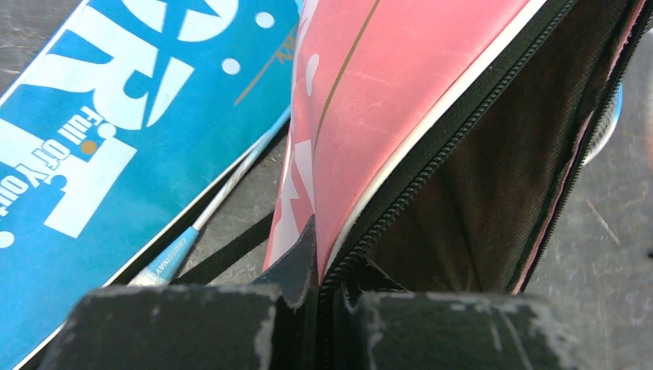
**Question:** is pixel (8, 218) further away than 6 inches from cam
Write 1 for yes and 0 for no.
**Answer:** 1

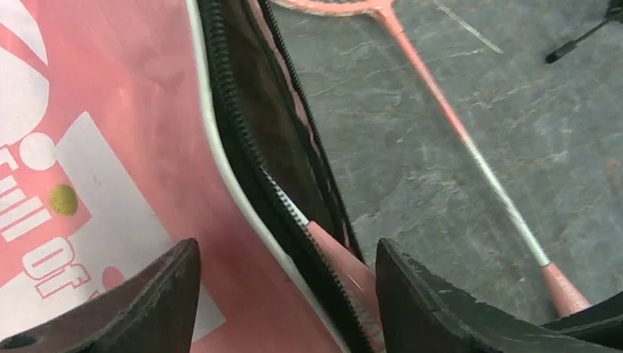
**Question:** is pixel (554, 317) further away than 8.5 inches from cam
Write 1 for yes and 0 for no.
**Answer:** 1

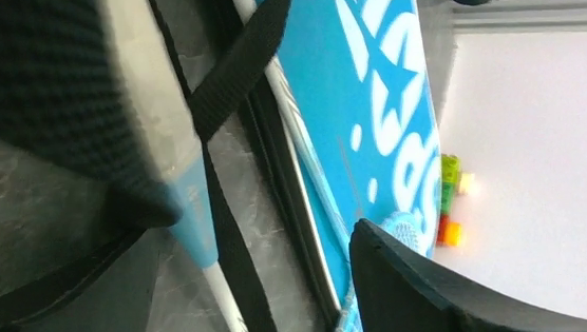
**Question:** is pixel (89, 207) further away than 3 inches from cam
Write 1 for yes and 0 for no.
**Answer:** 1

